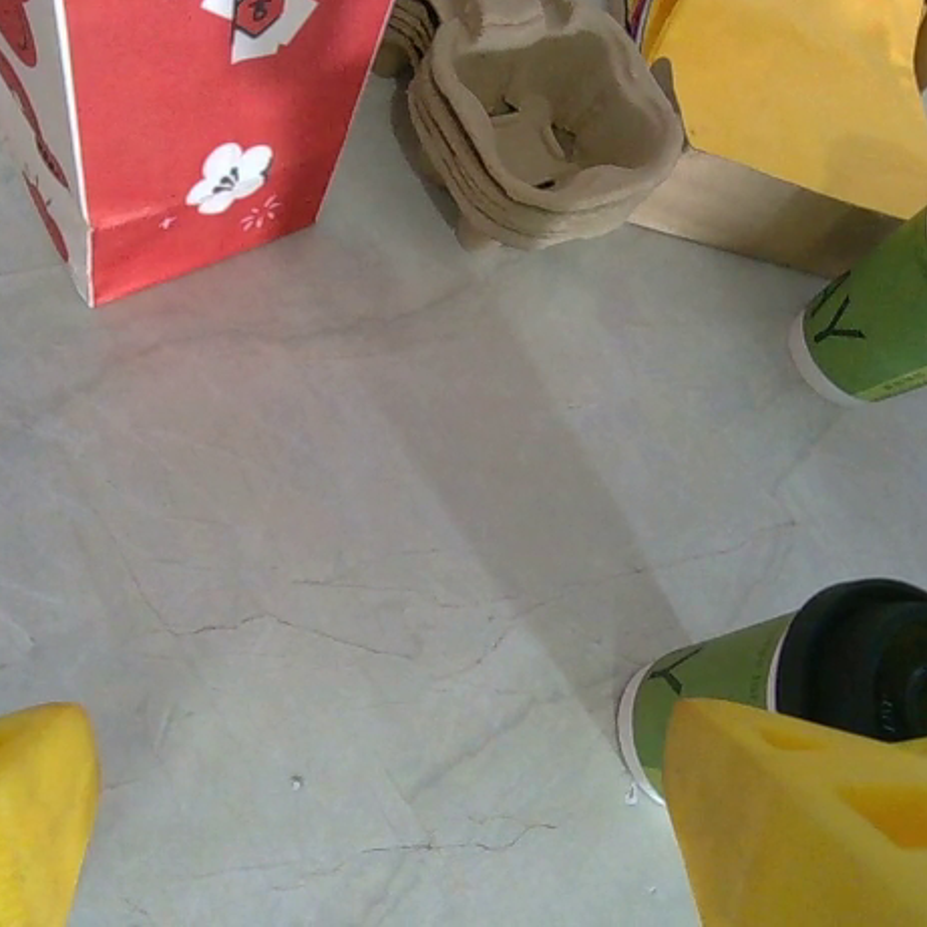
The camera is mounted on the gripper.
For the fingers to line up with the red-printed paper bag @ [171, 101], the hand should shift 62 millimetres to the left.
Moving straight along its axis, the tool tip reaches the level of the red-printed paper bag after 194 millimetres.
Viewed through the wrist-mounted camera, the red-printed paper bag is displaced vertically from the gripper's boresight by 62 millimetres up.
